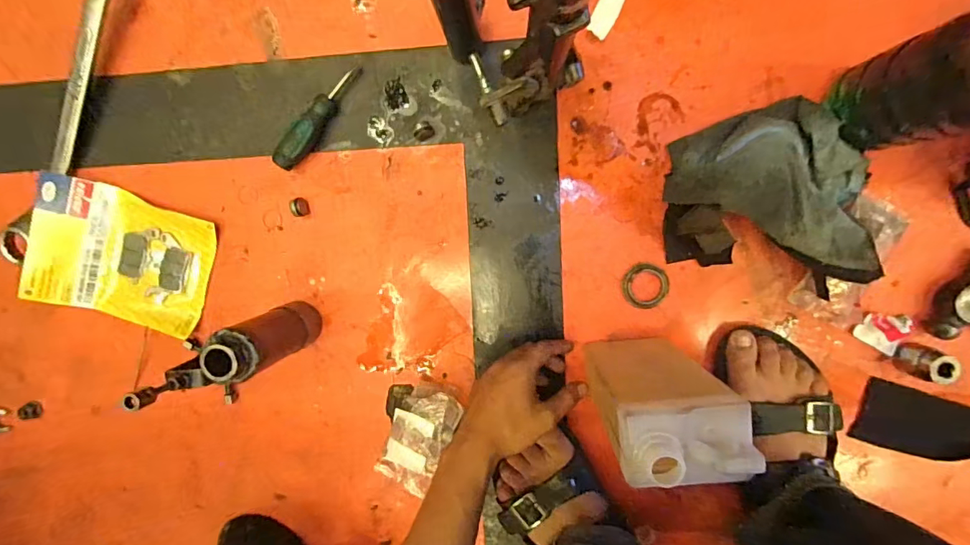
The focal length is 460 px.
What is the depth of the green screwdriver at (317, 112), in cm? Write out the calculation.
Edge pixels: (359, 66), (282, 168)
Real size across the view ≈ 13.7 cm
Size in the image = √((359 − 282)² + (168 − 66)²) = 128 px
Distance = focal length × real size ÷ size in the image = 460 × 13.7 ÷ 128 = 49.2 cm
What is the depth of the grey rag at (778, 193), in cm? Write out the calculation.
Edge pixels: (663, 239), (873, 239)
Real size across the view ≈ 20.8 cm
Size in the image = 873 − 663 = 210 px
Distance = focal length × real size ÷ size in the image = 460 × 20.8 ÷ 210 = 45.6 cm
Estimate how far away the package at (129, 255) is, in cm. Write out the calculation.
Edge pixels: (28, 231), (210, 278)
Real size across the view ≈ 21.7 cm
Size in the image = √((210 − 28)² + (278 − 231)²) = 188 px
Distance = focal length × real size ÷ size in the image = 460 × 21.7 ÷ 188 = 53.1 cm
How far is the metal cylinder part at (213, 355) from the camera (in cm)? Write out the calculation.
Edge pixels: (122, 404), (322, 330)
Real size across the view ≈ 21.8 cm
Size in the image = √((322 − 122)² + (404 − 330)²) = 213 px
Distance = focal length × real size ÷ size in the image = 460 × 21.8 ÷ 213 = 47.1 cm
